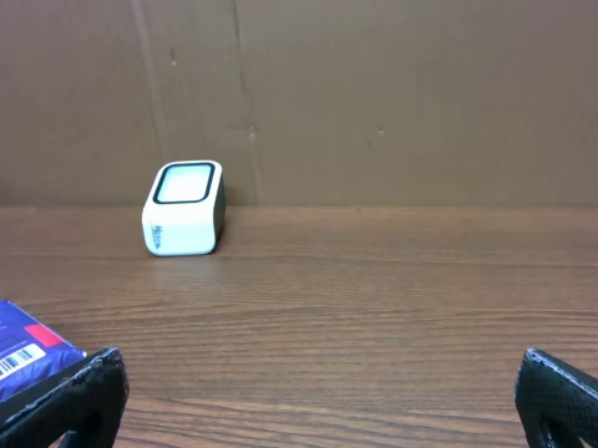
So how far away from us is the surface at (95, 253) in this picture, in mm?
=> 545 mm
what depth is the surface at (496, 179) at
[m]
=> 0.576 m
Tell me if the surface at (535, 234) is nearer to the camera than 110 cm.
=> yep
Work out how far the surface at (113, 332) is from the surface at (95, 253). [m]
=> 0.187 m
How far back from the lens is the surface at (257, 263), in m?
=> 0.491 m
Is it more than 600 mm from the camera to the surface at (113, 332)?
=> nope
